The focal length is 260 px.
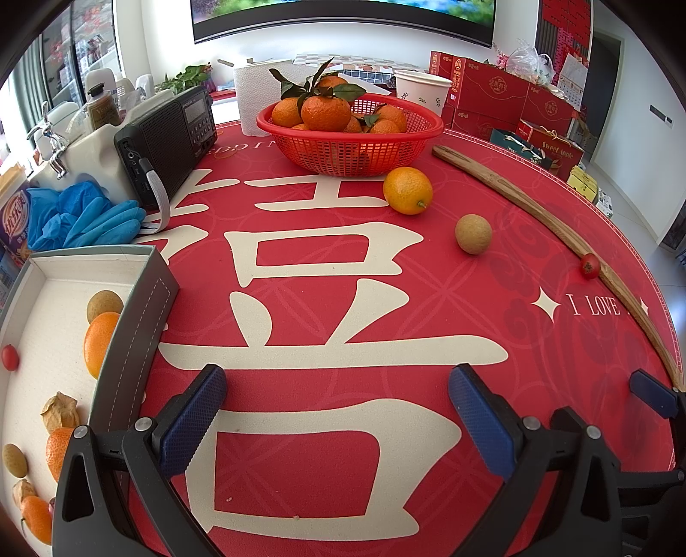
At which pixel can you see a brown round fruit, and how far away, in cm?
(473,234), 14.0 cm

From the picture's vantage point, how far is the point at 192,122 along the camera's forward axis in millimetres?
204

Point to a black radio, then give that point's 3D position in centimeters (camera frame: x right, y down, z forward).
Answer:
[169,137], at (-15.0, -14.0, 17.2)

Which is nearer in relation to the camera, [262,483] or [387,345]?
[262,483]

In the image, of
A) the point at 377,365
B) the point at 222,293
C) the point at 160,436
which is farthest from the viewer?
the point at 222,293

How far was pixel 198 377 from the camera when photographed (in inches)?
3.57

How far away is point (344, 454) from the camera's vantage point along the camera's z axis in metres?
0.092

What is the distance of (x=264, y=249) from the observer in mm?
158

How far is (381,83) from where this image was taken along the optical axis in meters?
1.029

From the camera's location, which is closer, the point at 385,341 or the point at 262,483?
the point at 262,483

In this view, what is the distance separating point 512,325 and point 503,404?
0.071 m

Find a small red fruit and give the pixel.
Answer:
(591, 266)

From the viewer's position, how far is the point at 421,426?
0.098 meters

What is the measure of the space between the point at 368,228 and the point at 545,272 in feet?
0.448

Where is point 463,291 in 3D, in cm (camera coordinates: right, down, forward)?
(7.3, -0.1, 13.9)

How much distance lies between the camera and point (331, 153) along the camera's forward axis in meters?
0.173

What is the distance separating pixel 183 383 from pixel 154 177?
14.2cm

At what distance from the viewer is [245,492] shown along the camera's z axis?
0.080m

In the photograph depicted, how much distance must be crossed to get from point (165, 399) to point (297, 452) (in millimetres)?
70

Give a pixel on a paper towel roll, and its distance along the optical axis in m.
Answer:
(253, 99), 0.238 m

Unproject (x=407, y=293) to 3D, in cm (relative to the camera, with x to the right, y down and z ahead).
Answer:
(3.8, 0.0, 13.8)

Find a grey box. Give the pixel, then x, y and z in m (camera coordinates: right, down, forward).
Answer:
(142, 309), at (-0.095, 0.008, 0.104)
